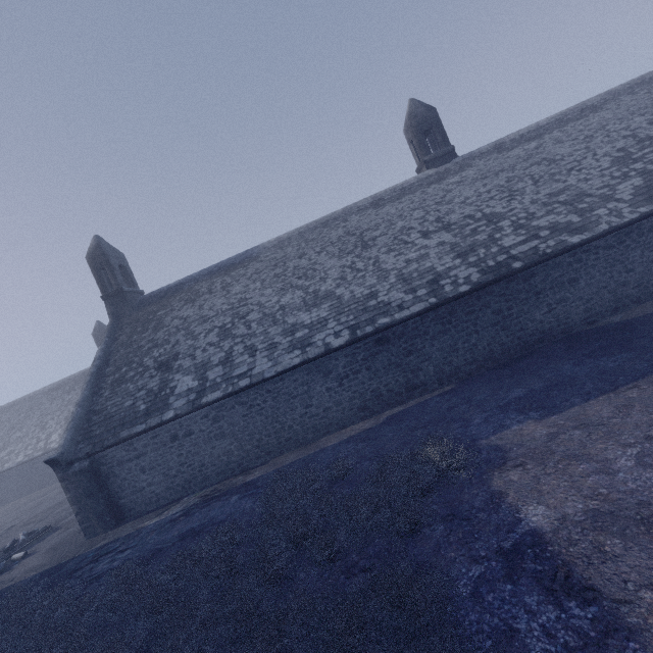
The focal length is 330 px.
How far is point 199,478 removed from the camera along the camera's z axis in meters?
12.0

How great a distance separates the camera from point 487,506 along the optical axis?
5469mm

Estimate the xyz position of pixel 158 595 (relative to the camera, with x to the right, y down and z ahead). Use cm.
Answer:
(-339, 543, 659)

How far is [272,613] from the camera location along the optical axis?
4.91m

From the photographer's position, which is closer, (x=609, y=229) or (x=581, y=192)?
(x=609, y=229)

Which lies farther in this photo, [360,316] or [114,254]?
[114,254]

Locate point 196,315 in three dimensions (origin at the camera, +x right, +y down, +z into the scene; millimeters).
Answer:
(-6151, -507, 15438)

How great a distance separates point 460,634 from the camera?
3775mm

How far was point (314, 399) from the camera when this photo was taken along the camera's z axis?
38.8 ft

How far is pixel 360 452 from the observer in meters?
9.43

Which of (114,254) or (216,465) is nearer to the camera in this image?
(216,465)

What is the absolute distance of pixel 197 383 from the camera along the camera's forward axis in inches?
493

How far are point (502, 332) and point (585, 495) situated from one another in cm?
750

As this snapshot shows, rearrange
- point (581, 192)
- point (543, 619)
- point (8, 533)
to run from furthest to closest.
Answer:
1. point (8, 533)
2. point (581, 192)
3. point (543, 619)

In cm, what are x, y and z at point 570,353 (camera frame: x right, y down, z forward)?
(746, 83, 997)

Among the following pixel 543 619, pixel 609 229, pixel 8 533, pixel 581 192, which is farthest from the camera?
pixel 8 533

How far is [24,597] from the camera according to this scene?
30.0 ft

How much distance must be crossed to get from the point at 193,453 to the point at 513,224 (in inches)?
593

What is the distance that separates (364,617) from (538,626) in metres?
1.94

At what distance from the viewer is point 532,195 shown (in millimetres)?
13859

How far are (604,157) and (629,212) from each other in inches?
170

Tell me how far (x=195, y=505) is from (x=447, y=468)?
853 cm

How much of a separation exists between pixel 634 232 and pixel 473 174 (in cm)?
751
